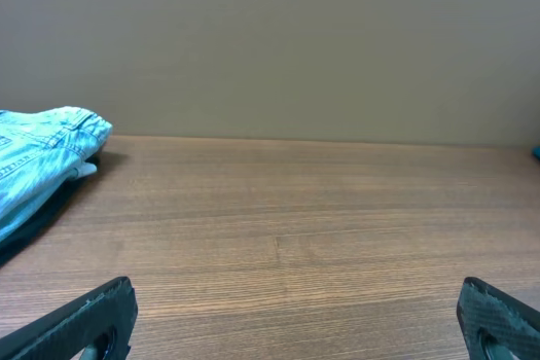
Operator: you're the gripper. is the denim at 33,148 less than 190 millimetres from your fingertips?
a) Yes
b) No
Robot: b) No
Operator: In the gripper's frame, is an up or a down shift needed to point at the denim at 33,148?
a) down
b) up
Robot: a) down
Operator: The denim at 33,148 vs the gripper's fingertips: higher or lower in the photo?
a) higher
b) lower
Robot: a) higher
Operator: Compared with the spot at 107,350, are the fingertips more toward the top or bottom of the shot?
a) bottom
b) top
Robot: b) top
